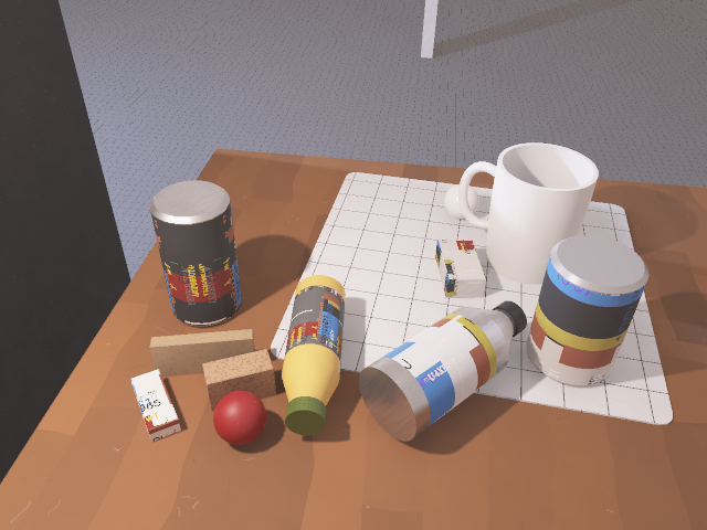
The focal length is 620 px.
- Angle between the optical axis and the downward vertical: 52 deg
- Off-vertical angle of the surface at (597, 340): 0 deg
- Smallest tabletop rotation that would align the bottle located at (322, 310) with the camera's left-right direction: 88 deg
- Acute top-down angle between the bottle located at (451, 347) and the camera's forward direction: 48 deg
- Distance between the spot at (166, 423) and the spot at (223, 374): 2.2 inches
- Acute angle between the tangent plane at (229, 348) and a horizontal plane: 90 deg
